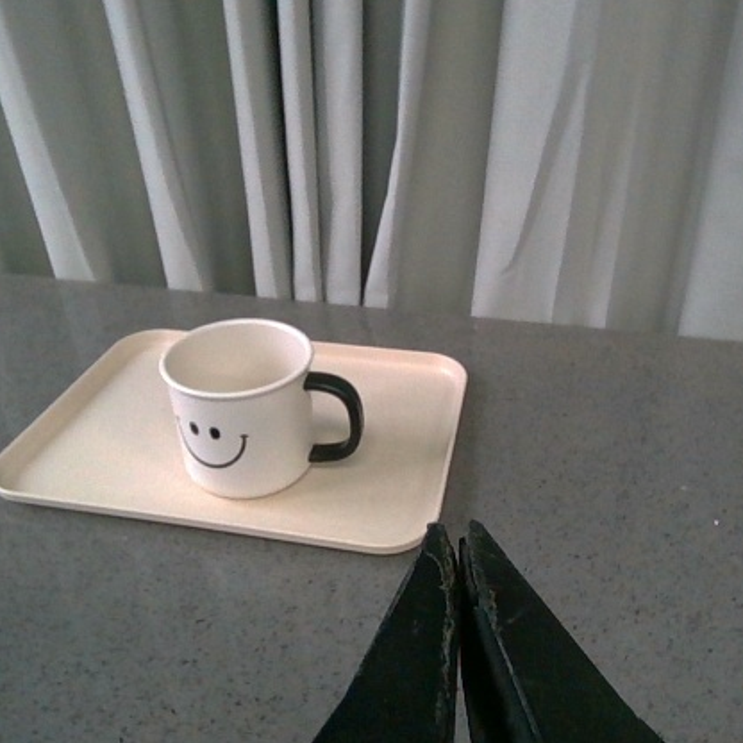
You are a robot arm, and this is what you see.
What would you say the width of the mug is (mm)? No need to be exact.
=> Maybe 106 millimetres.
